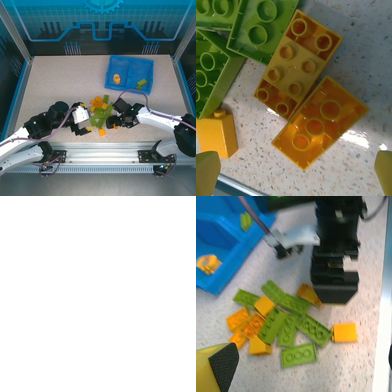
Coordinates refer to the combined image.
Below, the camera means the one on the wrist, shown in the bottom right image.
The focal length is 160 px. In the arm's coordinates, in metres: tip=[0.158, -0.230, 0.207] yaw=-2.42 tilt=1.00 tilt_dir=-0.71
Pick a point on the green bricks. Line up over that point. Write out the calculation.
Green bricks: pixel (298, 354)
Going straight down, the gripper lands at: (339, 371)
Error right in the picture ≈ -0.070 m
Error up in the picture ≈ 0.027 m
Picture right, in the arm's axes = (cos(yaw), sin(yaw)) = (cos(-2.42), sin(-2.42)) = (-0.751, -0.661)
Picture up, in the arm's axes = (-sin(yaw), cos(yaw)) = (0.661, -0.751)
Move = error right × picture right + error up × picture up = -0.070 × (-0.751, -0.661) + 0.027 × (0.661, -0.751) = (0.070, 0.026) m
New position = tip + move = (0.158, -0.230) + (0.070, 0.026) = (0.228, -0.204) m
Distance to move = √(0.070² + 0.026²) = 0.075 m
Lined up before the move (within 0.02 m)? 0.075 ≥ 0.02, so no
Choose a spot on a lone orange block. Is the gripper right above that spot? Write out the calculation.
Lone orange block: pixel (345, 332)
Going straight down, the gripper lands at: (339, 371)
Error right in the picture ≈ 0.015 m
Error up in the picture ≈ 0.061 m
Picture right, in the arm's axes = (cos(yaw), sin(yaw)) = (cos(-2.42), sin(-2.42)) = (-0.751, -0.661)
Picture up, in the arm's axes = (-sin(yaw), cos(yaw)) = (0.661, -0.751)
Move = error right × picture right + error up × picture up = 0.015 × (-0.751, -0.661) + 0.061 × (0.661, -0.751) = (0.029, -0.056) m
New position = tip + move = (0.158, -0.230) + (0.029, -0.056) = (0.187, -0.286) m
Distance to move = √(0.029² + (-0.056)²) = 0.063 m
Lined up (within 0.02 m)? 0.063 ≥ 0.02, so no
